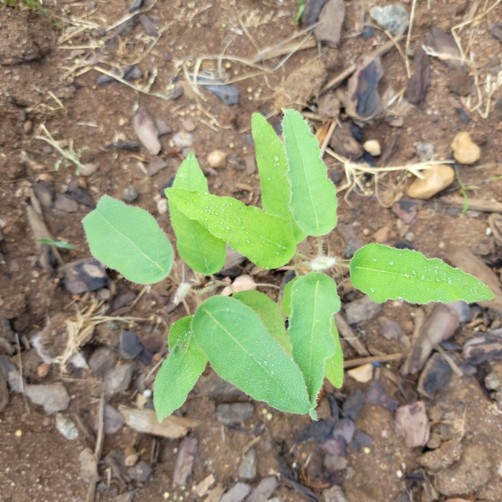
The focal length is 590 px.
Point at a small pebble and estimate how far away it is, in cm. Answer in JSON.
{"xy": [465, 148], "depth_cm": 31.3}
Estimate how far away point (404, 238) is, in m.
0.317
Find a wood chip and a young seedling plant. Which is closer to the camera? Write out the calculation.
Wood chip: at (153, 424), depth ≈ 30.2 cm
Young seedling plant: at (270, 246), depth ≈ 24.8 cm
Compare the depths: 24.8 < 30.2
Answer: young seedling plant
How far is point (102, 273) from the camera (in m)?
0.309
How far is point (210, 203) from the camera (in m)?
0.238
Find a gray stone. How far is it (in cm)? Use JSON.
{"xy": [49, 396], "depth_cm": 29.9}
